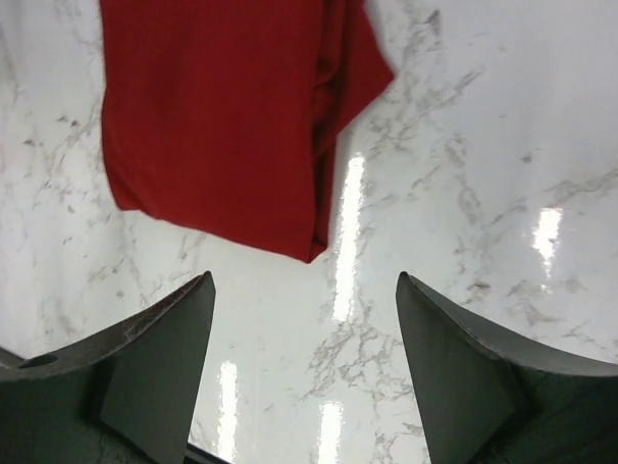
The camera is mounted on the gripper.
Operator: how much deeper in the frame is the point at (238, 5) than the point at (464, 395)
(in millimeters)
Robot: Something like 172 mm.
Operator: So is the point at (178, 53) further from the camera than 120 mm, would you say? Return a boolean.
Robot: true
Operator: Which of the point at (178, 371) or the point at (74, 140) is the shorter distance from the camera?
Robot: The point at (178, 371) is nearer.
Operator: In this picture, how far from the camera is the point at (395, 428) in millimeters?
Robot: Around 295 mm.
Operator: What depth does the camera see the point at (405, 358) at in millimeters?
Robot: Its depth is about 281 mm.
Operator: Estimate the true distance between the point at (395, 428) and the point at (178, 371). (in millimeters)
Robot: approx 237 mm
